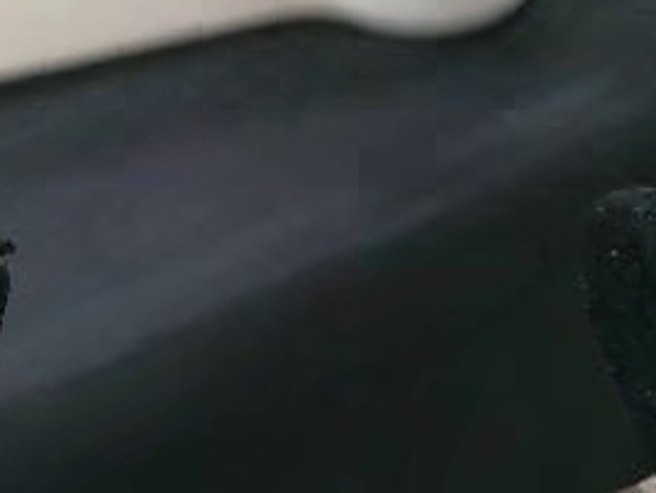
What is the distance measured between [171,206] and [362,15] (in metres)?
0.065

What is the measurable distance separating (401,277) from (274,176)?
0.105 ft

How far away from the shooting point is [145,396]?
18.0 cm

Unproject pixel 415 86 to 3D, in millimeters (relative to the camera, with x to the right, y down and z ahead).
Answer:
(18, -34, 216)

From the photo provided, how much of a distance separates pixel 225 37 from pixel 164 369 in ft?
0.277

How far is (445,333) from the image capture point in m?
0.206

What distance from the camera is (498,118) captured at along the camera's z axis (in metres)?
0.208

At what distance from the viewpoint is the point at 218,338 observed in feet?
0.605

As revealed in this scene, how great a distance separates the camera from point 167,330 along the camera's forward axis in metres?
0.182

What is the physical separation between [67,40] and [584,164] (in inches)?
4.47

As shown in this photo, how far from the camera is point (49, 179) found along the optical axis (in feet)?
0.660

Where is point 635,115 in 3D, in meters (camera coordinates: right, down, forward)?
(0.061, -0.027, 0.208)

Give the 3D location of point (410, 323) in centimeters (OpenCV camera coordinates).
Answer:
(1.6, 1.5, 20.1)

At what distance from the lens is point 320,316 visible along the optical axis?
19.1 centimetres

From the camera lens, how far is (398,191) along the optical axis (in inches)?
7.84

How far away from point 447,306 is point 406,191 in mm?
24

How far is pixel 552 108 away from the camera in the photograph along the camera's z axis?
0.208 m
